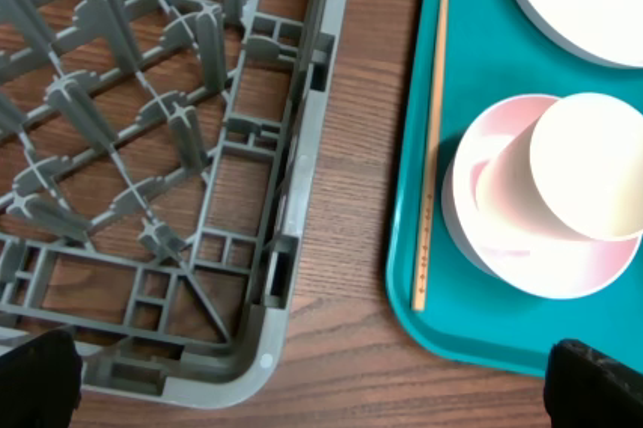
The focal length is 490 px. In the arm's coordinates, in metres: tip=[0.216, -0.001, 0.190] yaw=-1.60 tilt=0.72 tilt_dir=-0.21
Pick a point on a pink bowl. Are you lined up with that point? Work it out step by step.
Pink bowl: pixel (636, 20)
Going straight down, the gripper lands at: (271, 333)
Error right in the image: about 0.280 m
Error up in the image: about 0.225 m
Image right, in the arm's axes = (cos(yaw), sin(yaw)) = (cos(-1.60), sin(-1.60)) = (-0.029, -1.000)
Image up, in the arm's axes = (-sin(yaw), cos(yaw)) = (1.000, -0.029)
Move = error right * image right + error up * image up = 0.280 * (-0.029, -1.000) + 0.225 * (1.000, -0.029) = (0.217, -0.287) m
New position = tip + move = (0.216, -0.001) + (0.217, -0.287) = (0.433, -0.288) m
Length of the move = sqrt(0.217^2 + (-0.287)^2) = 0.360 m
Lined up (within 0.02 m)? 0.360 >= 0.02, so no
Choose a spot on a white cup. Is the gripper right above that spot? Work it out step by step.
White cup: pixel (575, 183)
Going straight down, the gripper lands at: (271, 333)
Error right in the image: about 0.147 m
Error up in the image: about 0.069 m
Image right, in the arm's axes = (cos(yaw), sin(yaw)) = (cos(-1.60), sin(-1.60)) = (-0.029, -1.000)
Image up, in the arm's axes = (-sin(yaw), cos(yaw)) = (1.000, -0.029)
Move = error right * image right + error up * image up = 0.147 * (-0.029, -1.000) + 0.069 * (1.000, -0.029) = (0.065, -0.149) m
New position = tip + move = (0.216, -0.001) + (0.065, -0.149) = (0.281, -0.150) m
Length of the move = sqrt(0.065^2 + (-0.149)^2) = 0.163 m
Lined up (within 0.02 m)? 0.163 >= 0.02, so no
